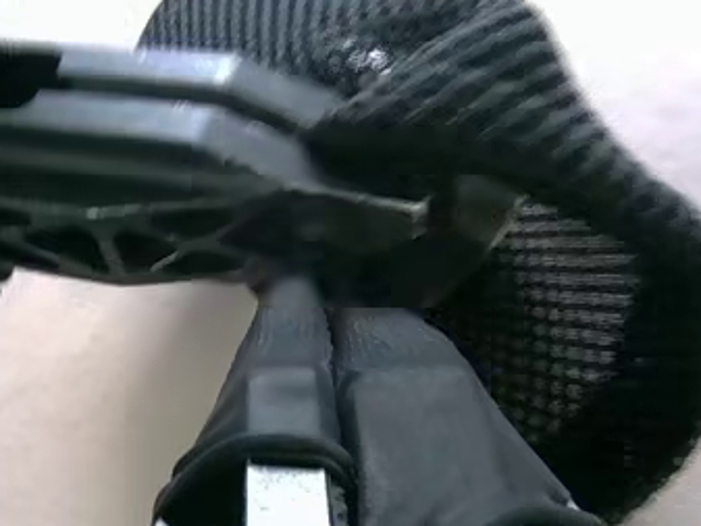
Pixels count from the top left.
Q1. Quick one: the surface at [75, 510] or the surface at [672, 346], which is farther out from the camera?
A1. the surface at [75, 510]

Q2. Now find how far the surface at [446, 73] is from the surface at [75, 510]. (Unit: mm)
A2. approximately 152mm

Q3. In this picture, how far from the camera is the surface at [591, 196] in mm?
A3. approximately 99mm

